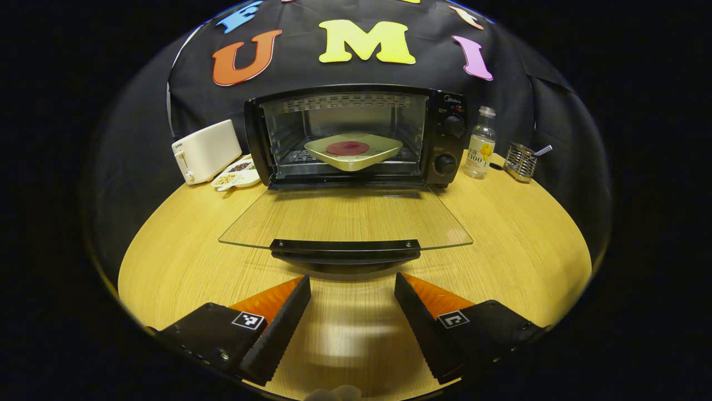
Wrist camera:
The point at (261, 266) from the point at (250, 135), distance? Measure in centimetres. No need to be exact. Say it as you would aloud.
Answer:
Twenty-one centimetres.
Which one's further back, the point at (345, 289) or the point at (250, 135)?
Answer:
The point at (250, 135).
is the point at (277, 215) further away than 20 centimetres from cam
True or false?
Answer:
True.
Range to the point at (204, 219)? Measure in centimetres. No need to be exact. Say it as you would aloud.
Answer:
Twenty-four centimetres.
The point at (287, 277) — depth? Measure in centimetres. No need to be exact. Say it as you would aloud.
Answer:
Seventeen centimetres.
Please tell me the depth of the point at (465, 197) as seen from the camera. Measure in centimetres. No need to be exact. Say it as you would aloud.
Answer:
Twenty-seven centimetres.
Guess how far the point at (261, 266) is from the lens. Measure in centimetres. No need to be exact. Say it as you would aloud.
Answer:
Eighteen centimetres.
